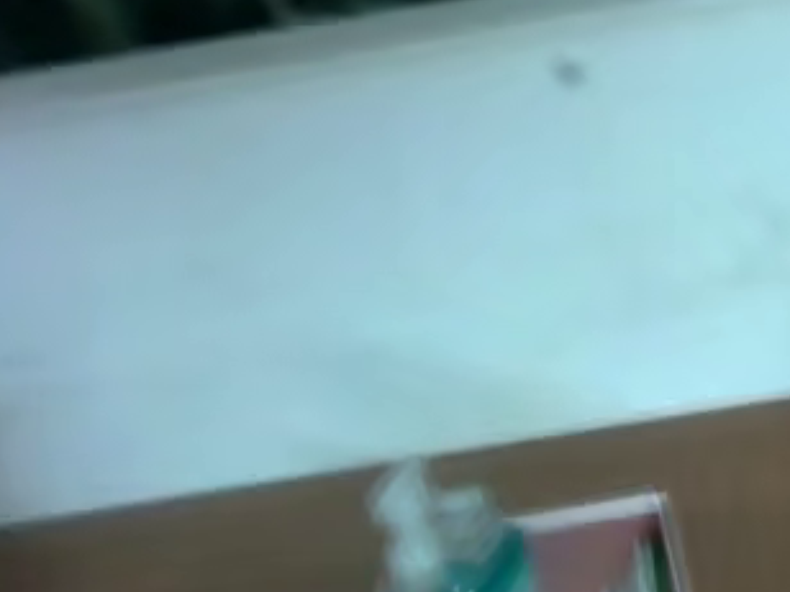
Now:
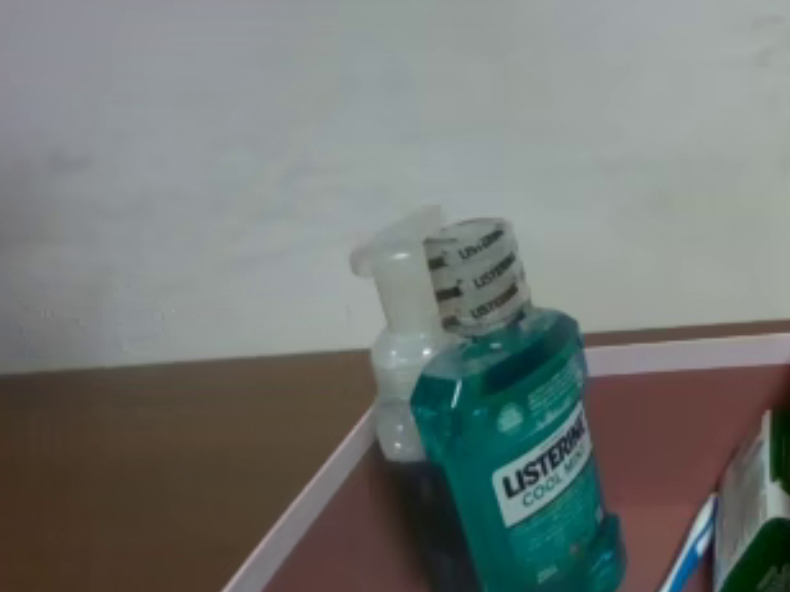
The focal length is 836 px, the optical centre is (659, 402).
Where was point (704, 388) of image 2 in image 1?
[598, 531]
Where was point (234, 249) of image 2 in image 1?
[179, 412]
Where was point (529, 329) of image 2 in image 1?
[500, 547]
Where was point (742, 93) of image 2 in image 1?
[591, 272]
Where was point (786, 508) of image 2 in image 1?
out of view
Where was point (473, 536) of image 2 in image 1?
out of view
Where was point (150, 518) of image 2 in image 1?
out of view
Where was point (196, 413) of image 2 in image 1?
[175, 557]
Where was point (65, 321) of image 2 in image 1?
[17, 482]
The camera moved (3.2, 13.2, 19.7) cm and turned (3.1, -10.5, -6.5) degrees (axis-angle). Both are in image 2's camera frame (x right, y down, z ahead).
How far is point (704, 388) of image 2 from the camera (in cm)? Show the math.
Same point in image 1: (598, 531)
Lens distortion: small
Corrected for the turn = (598, 531) rotated by (-3.1, 10.5, 6.5) degrees = (735, 579)
Shift in y = 579 - 388 = 191 px
Pixels from centre = 579 - 402 = 177 px
Depth = (focal length * move down - pixels from centre * move ahead) / shift = (836 * 13.2 - 177 * 19.7) / 191 = (11035.2 - 3486.9) / 191 = 7548.3 / 191 = 39.5 cm
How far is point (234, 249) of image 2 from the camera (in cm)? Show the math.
Same point in image 1: (179, 412)
Lens distortion: small
Corrected for the turn = (179, 412) rotated by (-3.1, 10.5, 6.5) degrees = (364, 413)
Shift in y = 413 - 249 = 164 px
Pixels from centre = 413 - 402 = 11 px
Depth = (focal length * move down - pixels from centre * move ahead) / shift = (836 * 13.2 - 11 * 19.7) / 164 = (11035.2 - 216.7) / 164 = 10818.5 / 164 = 66.0 cm
